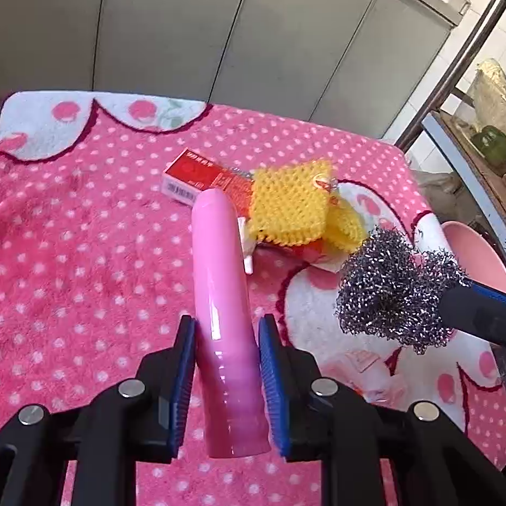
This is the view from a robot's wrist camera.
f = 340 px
[request] Suppose you stand behind the camera facing the same way. Which shoulder, left or right, is the pink dotted cloth seen at (66, 278) closer to?
[reply] left
[request] To find the pink dotted cloth seen at (66, 278) in a copy of this photo rotated 180 degrees, should you look on the right or left?
[reply] right
